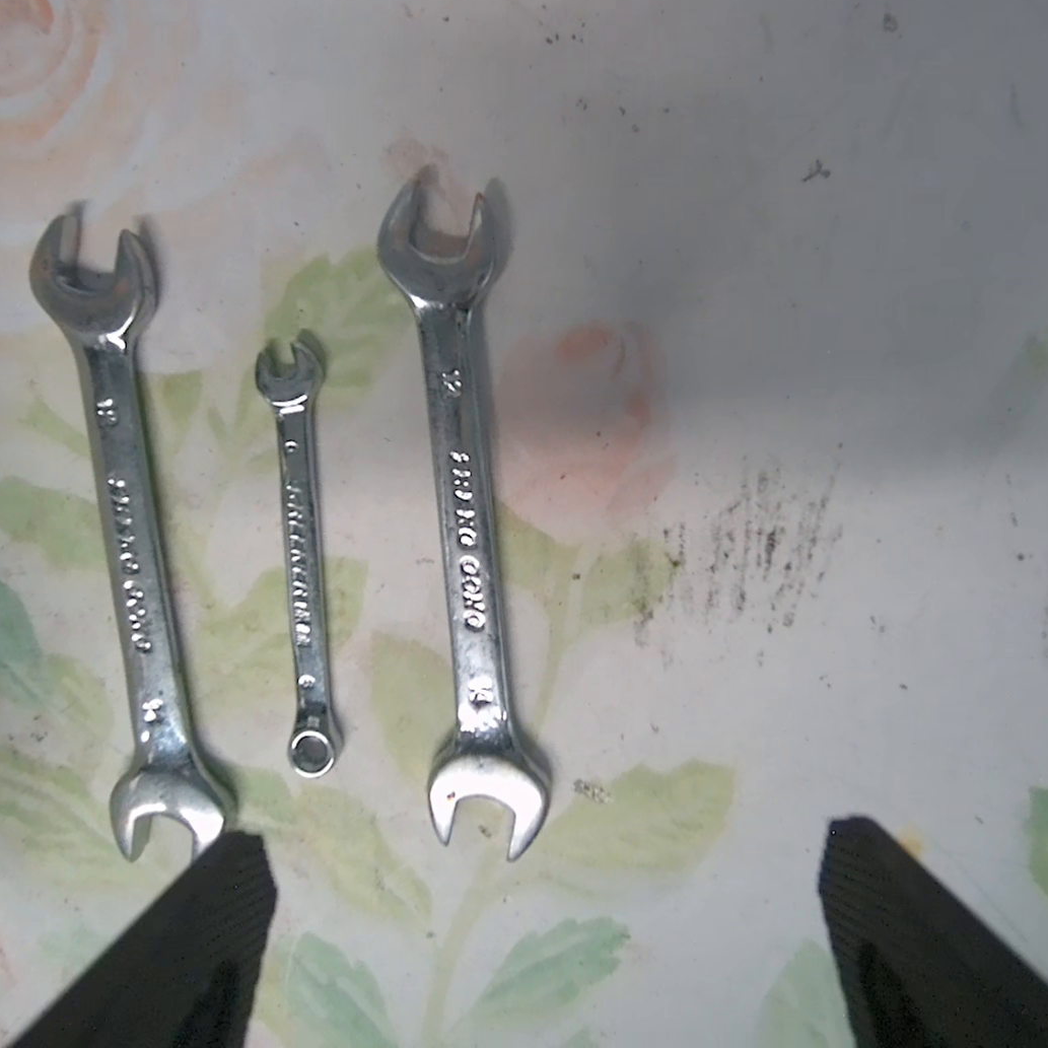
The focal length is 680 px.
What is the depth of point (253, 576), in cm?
16.9
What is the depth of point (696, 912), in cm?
17.4
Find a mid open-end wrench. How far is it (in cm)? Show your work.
Location: (291, 386)
Edge pixels: (288, 369), (323, 773)
Size in pixels = √((323 - 288)² + (773 - 369)²) = 406 px
Actual size ≈ 9.4 cm
Depth = focal length · actual size / size in pixels = 680 · 9.4 / 406 = 15.7 cm
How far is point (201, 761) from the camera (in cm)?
17.5
